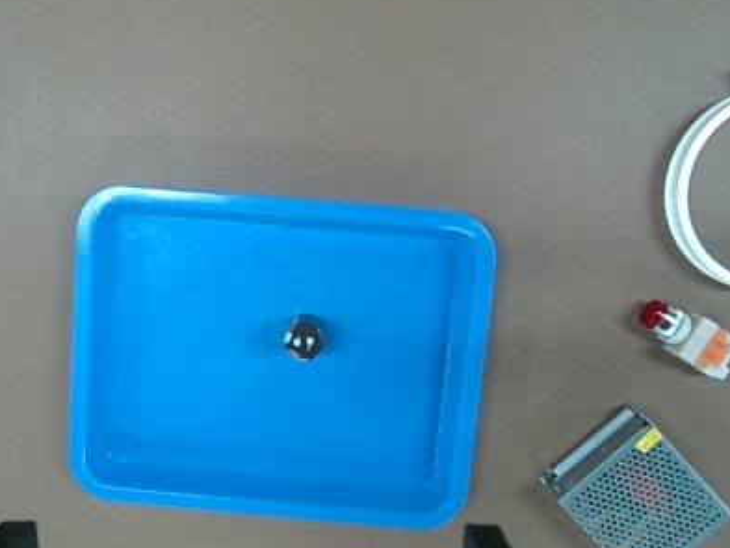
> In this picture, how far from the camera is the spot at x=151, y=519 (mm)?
Around 615 millimetres
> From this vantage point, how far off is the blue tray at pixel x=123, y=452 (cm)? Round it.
Around 61 centimetres
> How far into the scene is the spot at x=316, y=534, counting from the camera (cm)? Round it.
Around 63 centimetres
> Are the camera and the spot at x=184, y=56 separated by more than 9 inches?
Yes
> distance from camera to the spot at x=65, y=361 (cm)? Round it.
Around 59 centimetres
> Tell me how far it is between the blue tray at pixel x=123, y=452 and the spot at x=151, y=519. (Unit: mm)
Around 66 millimetres
